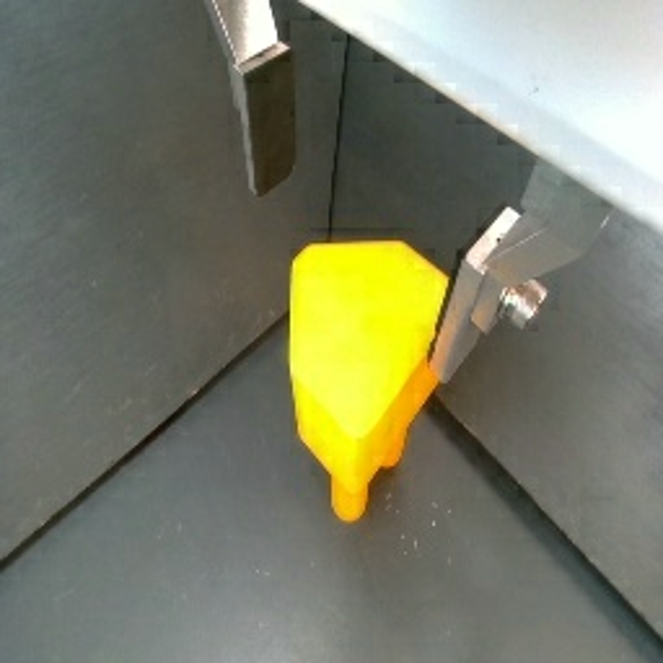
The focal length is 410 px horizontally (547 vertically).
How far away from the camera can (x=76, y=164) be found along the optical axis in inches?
8.18

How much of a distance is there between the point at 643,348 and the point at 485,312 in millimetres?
126

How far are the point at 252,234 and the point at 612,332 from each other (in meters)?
0.197

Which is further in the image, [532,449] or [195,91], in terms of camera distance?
[195,91]

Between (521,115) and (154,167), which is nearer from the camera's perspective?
(521,115)

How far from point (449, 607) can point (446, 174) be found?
0.174m

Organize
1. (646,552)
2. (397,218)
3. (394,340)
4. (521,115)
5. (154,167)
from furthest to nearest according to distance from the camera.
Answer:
(397,218) > (154,167) > (646,552) > (394,340) > (521,115)

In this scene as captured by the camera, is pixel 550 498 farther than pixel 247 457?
No

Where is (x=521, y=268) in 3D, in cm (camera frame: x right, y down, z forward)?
(4.9, -1.2, 9.9)

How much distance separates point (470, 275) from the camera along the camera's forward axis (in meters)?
0.108

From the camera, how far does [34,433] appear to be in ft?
0.675

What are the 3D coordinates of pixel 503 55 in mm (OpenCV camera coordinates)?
(30, -35, 67)

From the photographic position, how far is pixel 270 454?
0.764 feet

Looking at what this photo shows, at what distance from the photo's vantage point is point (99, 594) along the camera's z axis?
0.202 meters

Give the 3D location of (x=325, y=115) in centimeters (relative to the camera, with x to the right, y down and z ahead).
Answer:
(0.1, -11.1, 27.3)

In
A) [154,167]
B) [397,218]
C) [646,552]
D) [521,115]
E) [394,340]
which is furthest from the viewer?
[397,218]

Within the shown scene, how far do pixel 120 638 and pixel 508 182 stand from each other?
26.3cm

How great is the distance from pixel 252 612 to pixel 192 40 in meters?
0.235

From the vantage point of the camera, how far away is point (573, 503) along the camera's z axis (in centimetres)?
19.4

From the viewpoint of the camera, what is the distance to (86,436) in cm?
21.7

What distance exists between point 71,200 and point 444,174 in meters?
0.204

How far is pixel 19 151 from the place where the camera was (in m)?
0.196

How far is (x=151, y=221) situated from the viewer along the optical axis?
226 millimetres
